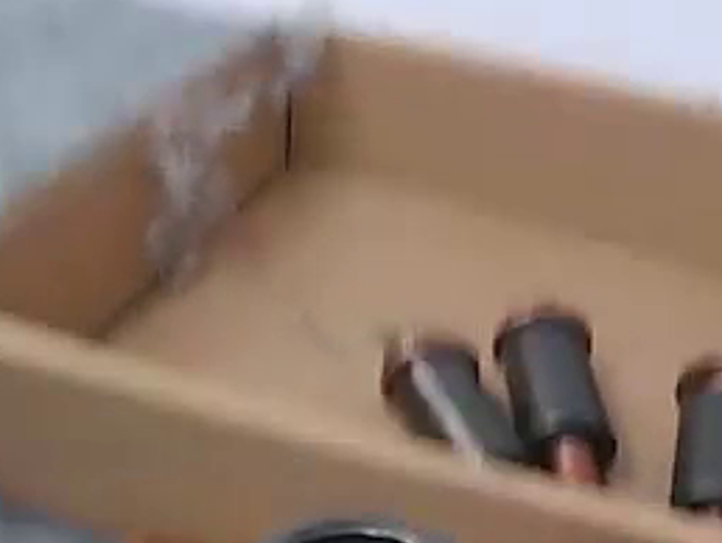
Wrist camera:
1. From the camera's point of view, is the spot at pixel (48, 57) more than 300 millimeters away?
Yep.
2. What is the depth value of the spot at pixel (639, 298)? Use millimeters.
321 millimeters.
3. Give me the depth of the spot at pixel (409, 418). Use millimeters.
269 millimeters.
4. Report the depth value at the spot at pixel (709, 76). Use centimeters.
43.2 centimeters.
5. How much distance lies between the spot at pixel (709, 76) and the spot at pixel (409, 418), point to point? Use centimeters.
21.7 centimeters.
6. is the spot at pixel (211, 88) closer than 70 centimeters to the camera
Yep.
